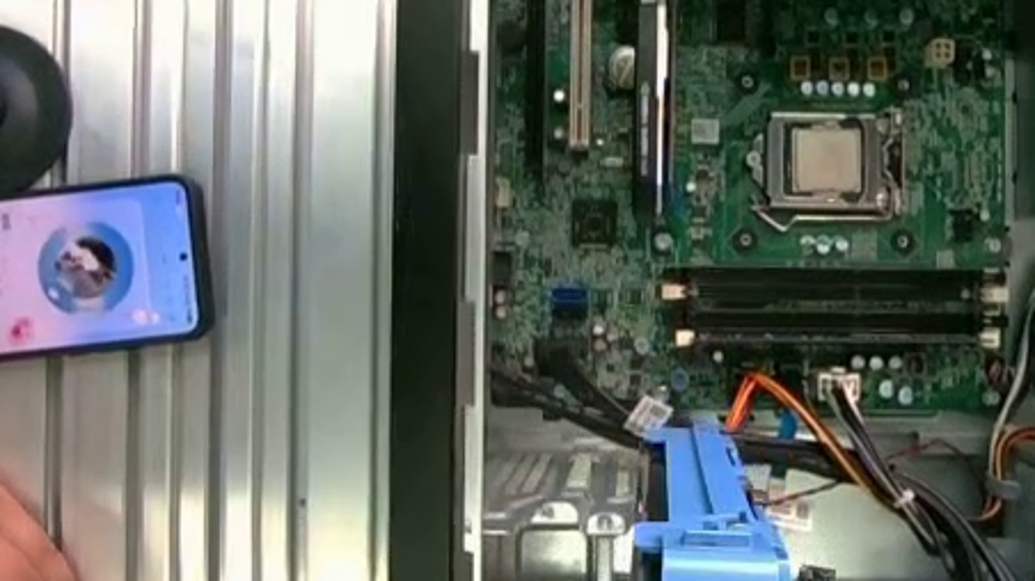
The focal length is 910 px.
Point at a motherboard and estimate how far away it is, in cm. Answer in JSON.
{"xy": [752, 138], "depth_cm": 42.9}
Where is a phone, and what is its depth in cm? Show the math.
Location: (81, 266)
Edge pixels: (51, 191), (68, 350)
Span in pixels = √((68 - 51)² + (350 - 191)²) = 160 px
Real span ≈ 7.6 cm
Distance from the camera = focal length · real span / span in pixels = 910 · 7.6 / 160 = 43.2 cm
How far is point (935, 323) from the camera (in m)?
0.423
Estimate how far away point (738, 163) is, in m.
0.429
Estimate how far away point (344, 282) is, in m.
0.440
